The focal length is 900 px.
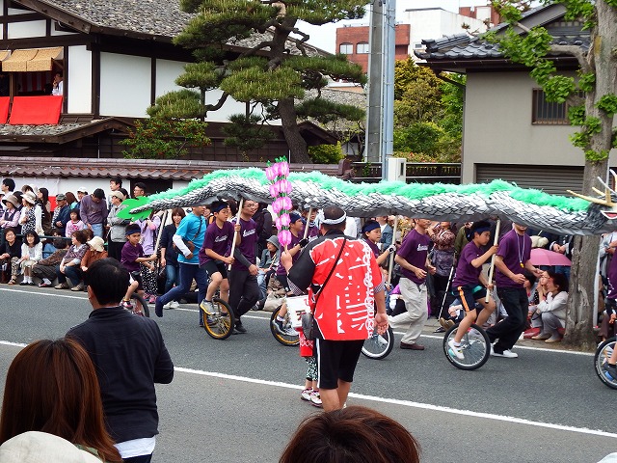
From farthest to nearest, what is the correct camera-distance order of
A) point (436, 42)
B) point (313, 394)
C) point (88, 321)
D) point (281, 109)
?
1. point (281, 109)
2. point (436, 42)
3. point (313, 394)
4. point (88, 321)

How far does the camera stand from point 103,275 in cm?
520

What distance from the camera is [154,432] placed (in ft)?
16.4

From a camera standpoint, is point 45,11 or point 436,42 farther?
point 45,11

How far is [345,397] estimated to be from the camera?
26.6ft

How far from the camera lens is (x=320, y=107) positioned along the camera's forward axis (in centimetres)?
2392

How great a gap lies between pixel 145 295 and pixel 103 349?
9.85 m

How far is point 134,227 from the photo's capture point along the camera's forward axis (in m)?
14.5

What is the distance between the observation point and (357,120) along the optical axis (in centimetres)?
2419

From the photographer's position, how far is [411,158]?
3017cm

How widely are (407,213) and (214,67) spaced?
11.7m

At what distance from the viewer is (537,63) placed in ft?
42.7

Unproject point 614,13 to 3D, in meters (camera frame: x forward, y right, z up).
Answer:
(12.53, 4.26, 3.04)

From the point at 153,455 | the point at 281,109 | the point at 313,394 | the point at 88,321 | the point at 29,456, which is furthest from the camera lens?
the point at 281,109

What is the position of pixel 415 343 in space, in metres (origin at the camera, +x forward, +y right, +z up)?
(12.41, 1.48, -1.55)

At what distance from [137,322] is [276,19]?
18.8 metres

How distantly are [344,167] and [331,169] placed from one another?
1.49 ft

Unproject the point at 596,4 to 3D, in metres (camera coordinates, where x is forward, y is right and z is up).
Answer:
(12.72, 4.06, 3.21)

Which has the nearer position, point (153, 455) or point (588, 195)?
point (153, 455)

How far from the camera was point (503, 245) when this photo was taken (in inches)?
453

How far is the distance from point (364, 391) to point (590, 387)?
2594 mm

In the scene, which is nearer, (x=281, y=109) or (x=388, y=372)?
(x=388, y=372)

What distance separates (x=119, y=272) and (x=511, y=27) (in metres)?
9.48
